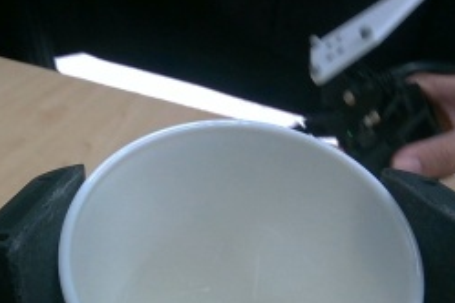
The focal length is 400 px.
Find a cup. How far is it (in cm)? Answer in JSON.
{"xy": [236, 261], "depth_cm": 12.5}
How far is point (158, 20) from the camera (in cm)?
125.1
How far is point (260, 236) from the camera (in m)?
0.12
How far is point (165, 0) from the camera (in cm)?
120.3
